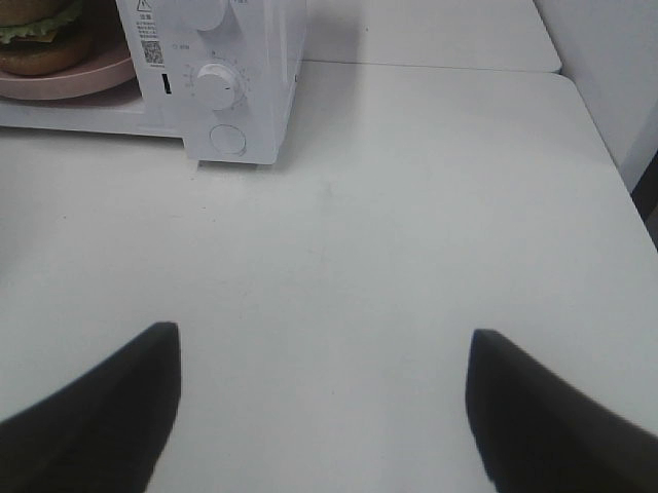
> Depth to the surface at (32, 247), please. Answer in cm. Leave out the unit.
46.6
> What is the depth value of the surface at (319, 282), in cm? Leave out the unit.
43.5
> what's the real distance the surface at (32, 247) to the surface at (94, 199)
Answer in cm. Leave out the unit.
7.0
> quick q: the surface at (393, 206) under 30cm from the cam? Answer yes or no.
no
> Let me know whether the surface at (492, 152) is farther from the camera than 30cm. Answer yes or no.
yes
> Which is closer: the surface at (280, 297), the surface at (94, 199)?
surface at (280, 297)
> How far into the scene is the surface at (213, 108), counting from the camera, in cm? Leave out the unit.
45.4
> Distance, the surface at (280, 297) to the surface at (492, 152), in cm? Leave out the unit.
28.4
